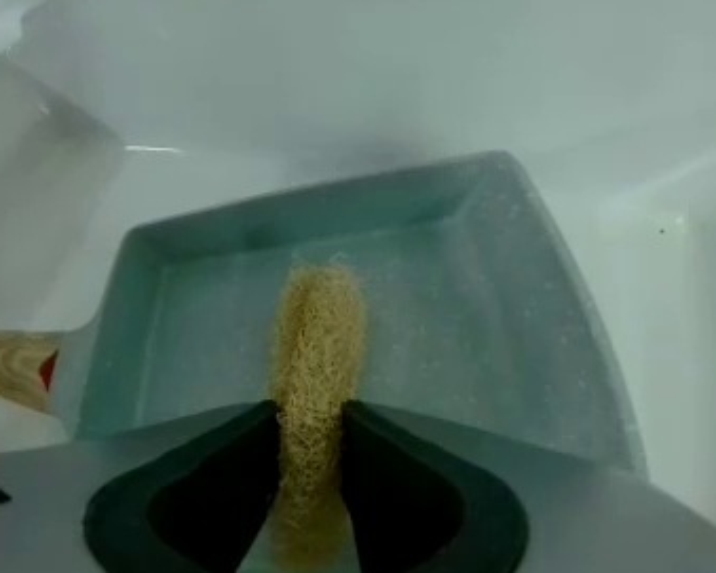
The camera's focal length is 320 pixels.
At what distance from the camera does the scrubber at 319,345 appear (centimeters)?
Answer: 10.5
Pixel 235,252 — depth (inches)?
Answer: 6.5
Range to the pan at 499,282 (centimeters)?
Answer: 13.5
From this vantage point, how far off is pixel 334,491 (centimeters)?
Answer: 10.1
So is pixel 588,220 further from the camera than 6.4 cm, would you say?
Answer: yes
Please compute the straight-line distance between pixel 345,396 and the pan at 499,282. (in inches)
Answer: 3.2
